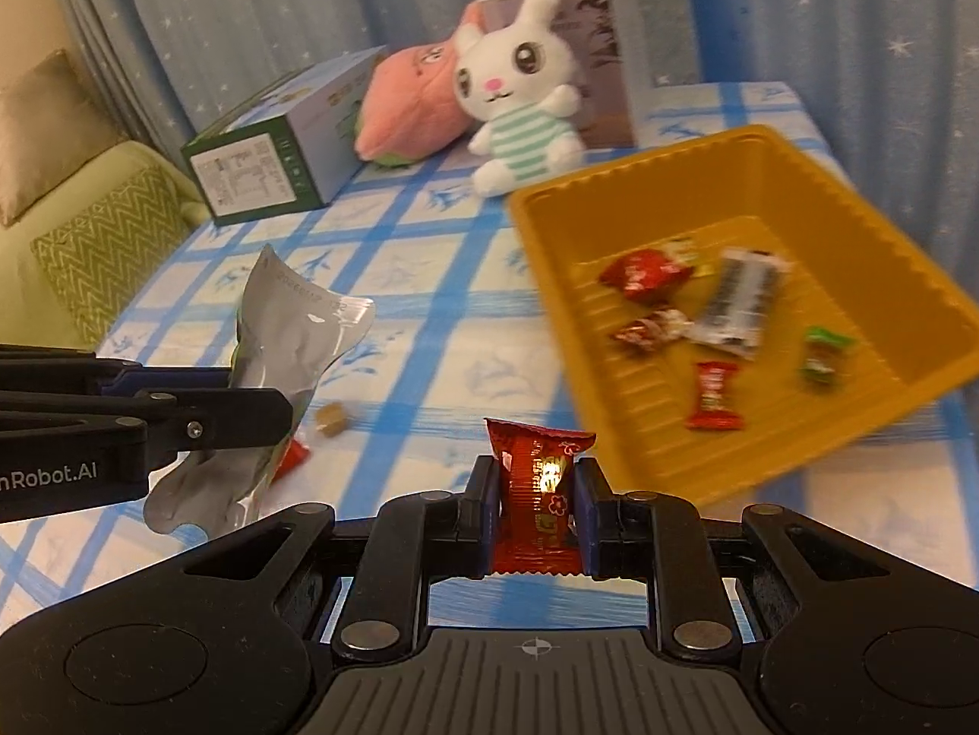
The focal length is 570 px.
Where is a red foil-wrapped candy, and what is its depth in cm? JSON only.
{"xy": [538, 502], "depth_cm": 13.7}
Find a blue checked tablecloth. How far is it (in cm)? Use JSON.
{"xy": [462, 357], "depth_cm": 39.6}
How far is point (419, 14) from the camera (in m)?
0.787
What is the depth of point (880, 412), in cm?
21.4
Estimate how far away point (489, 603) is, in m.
0.262
